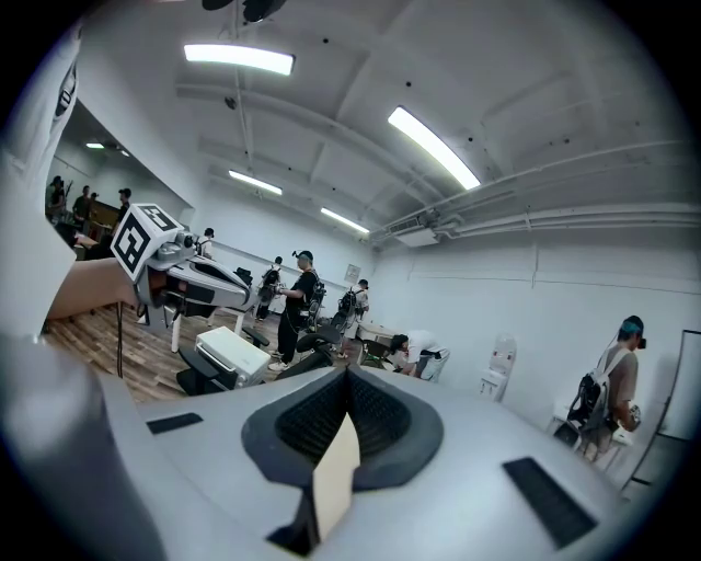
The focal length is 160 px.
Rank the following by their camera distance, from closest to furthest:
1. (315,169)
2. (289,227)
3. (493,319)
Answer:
(493,319)
(315,169)
(289,227)

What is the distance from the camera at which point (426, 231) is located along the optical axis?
281.0cm

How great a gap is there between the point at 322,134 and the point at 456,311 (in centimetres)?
339.6

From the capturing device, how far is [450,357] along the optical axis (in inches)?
87.35

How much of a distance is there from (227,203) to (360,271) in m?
4.185

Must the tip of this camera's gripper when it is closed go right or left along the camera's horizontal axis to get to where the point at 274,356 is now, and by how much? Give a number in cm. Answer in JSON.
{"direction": "left", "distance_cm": 109.5}

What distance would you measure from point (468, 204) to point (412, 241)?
55.39 inches

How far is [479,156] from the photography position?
159.0cm

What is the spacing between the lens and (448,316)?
2511mm

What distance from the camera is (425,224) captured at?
279.8 cm

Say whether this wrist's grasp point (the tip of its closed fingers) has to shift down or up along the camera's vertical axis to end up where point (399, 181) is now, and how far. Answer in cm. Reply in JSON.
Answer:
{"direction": "up", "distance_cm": 171.3}

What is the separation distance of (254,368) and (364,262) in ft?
14.438

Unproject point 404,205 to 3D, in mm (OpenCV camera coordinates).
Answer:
(1116, -1606, 3085)

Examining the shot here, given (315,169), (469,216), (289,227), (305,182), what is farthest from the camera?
(289,227)

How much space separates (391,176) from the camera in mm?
2303

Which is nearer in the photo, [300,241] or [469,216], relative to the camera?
[469,216]

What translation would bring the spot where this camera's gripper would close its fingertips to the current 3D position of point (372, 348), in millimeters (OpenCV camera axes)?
(370, 976, 2393)

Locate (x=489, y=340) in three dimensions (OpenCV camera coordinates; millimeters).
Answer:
(1901, 768, 1797)

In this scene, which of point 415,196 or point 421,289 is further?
point 421,289

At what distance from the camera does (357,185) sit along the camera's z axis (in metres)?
3.008

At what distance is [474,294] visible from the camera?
2.209m

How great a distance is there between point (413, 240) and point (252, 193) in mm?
4205

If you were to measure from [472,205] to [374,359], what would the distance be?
297.2 cm

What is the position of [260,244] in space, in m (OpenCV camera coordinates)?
(-2.307, -1.008, 3.870)

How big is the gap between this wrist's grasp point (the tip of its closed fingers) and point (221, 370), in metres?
1.000

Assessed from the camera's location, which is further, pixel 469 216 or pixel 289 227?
pixel 289 227

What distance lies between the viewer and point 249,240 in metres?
3.764
